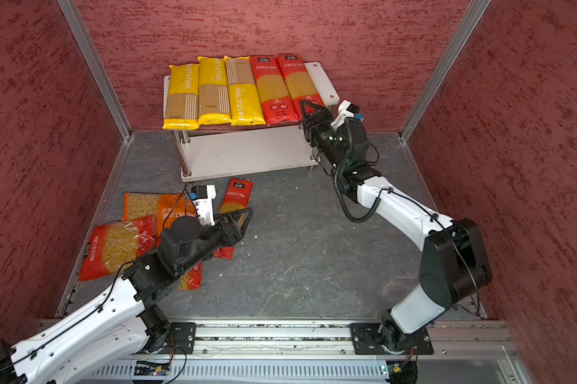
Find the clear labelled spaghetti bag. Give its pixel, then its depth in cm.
(277, 104), 78.3 cm
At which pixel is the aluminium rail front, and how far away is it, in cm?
(213, 339), 76.7 cm
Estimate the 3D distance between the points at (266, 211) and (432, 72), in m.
0.77
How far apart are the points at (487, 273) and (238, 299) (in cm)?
58.5
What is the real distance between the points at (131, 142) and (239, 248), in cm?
66.1
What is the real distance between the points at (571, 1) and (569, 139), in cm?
29.1
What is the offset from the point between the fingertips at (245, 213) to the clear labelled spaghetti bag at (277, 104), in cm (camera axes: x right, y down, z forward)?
8.5, -27.9, 7.2
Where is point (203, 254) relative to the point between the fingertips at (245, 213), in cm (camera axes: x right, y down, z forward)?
-8.4, 6.6, -11.0
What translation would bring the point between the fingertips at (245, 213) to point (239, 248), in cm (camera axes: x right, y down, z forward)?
-2.5, 14.9, 20.1
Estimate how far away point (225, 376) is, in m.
0.71
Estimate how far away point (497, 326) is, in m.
0.79
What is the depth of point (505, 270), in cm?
77.8
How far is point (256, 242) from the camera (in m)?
0.93
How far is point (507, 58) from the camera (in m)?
0.77
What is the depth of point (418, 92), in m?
1.11
